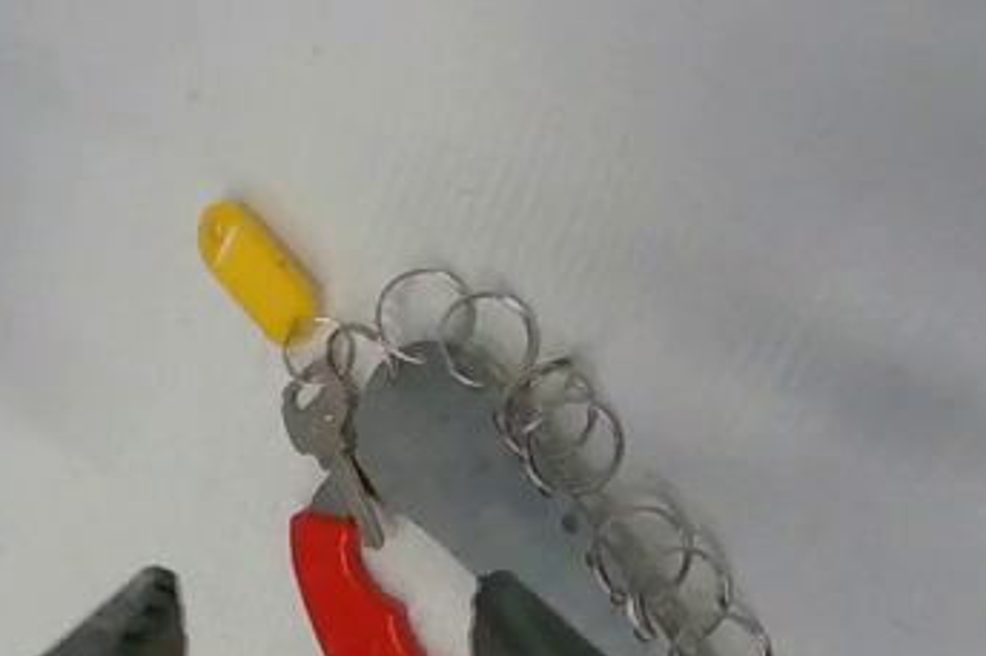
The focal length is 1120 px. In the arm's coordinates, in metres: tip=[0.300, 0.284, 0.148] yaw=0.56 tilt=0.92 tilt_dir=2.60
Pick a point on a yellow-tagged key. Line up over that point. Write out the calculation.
Yellow-tagged key: at (242, 253)
Going straight down, the gripper lands at: (622, 496)
Error right in the picture ≈ -0.106 m
Error up in the picture ≈ 0.061 m
Picture right, in the arm's axes = (cos(yaw), sin(yaw)) = (cos(0.56), sin(0.56)) = (0.847, 0.531)
Picture up, in the arm's axes = (-sin(yaw), cos(yaw)) = (-0.531, 0.847)
Move = error right * picture right + error up * picture up = -0.106 * (0.847, 0.531) + 0.061 * (-0.531, 0.847) = (-0.122, -0.005) m
Target = tip + move = (0.300, 0.284) + (-0.122, -0.005) = (0.178, 0.279) m
Distance to move = sqrt((-0.122)^2 + (-0.005)^2) = 0.122 m
Lined up before moving (within 0.02 m)? 0.122 >= 0.02, so no
